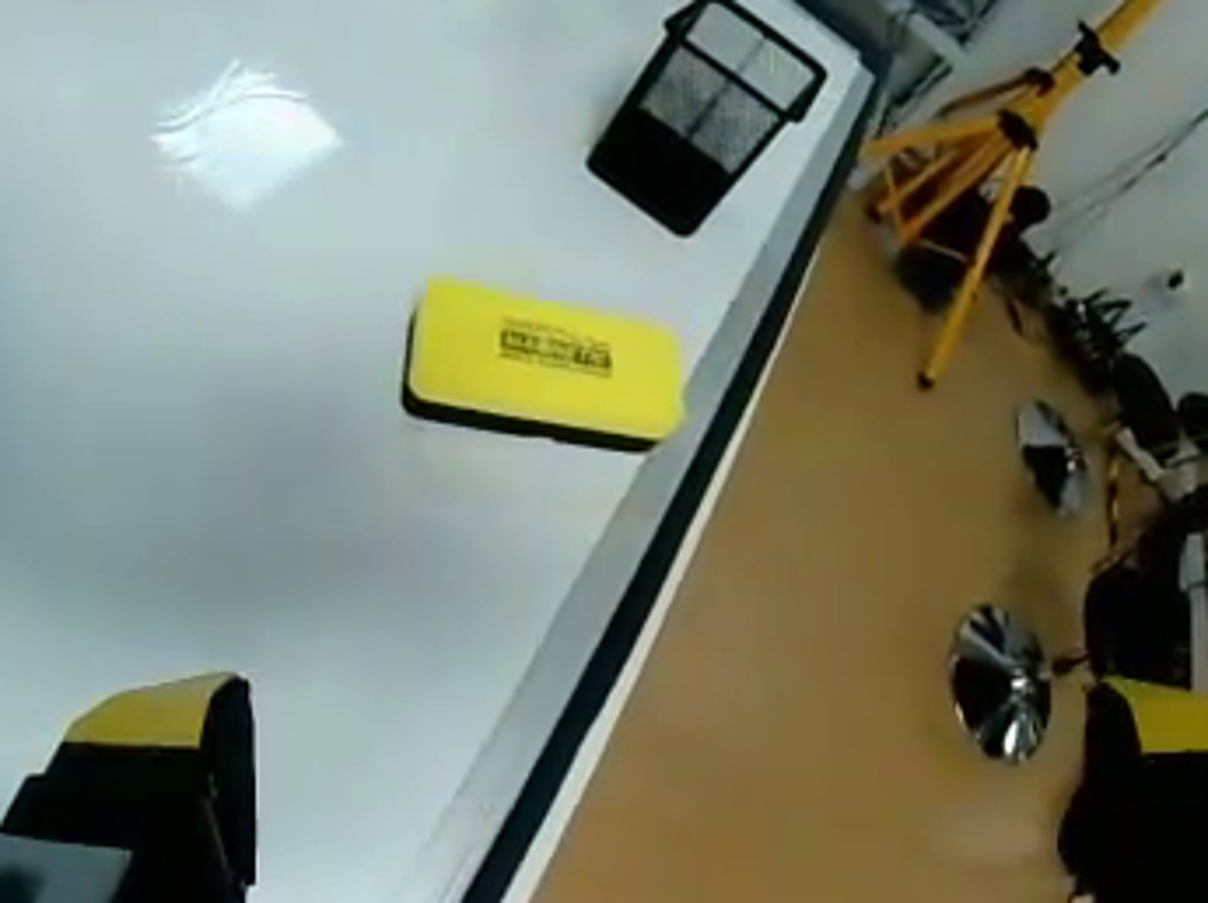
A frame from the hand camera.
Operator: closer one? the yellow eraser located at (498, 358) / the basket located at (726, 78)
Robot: The yellow eraser.
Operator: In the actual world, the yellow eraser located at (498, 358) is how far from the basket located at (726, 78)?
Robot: 16.7 centimetres.
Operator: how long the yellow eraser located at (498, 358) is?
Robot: 10.9 centimetres.
